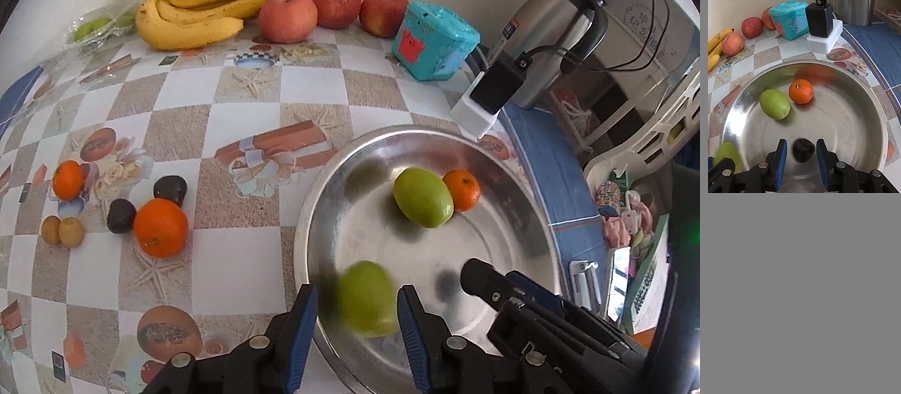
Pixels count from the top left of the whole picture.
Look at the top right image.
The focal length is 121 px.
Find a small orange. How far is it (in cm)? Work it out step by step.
Location: (801, 91)
Endpoints: (788, 91), (813, 91)
Apparent size = 813 − 788 = 25 px
Real size ≈ 3.6 cm
Distance = focal length × real size ÷ apparent size = 121 × 3.6 ÷ 25 = 17.4 cm
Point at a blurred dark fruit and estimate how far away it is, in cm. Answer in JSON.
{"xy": [802, 150], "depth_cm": 15.7}
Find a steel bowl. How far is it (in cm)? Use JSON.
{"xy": [870, 98], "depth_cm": 13.5}
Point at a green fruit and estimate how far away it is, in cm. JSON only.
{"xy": [775, 104], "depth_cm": 15.8}
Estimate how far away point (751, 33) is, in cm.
28.8
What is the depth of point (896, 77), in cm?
16.9
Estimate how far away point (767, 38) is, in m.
0.28
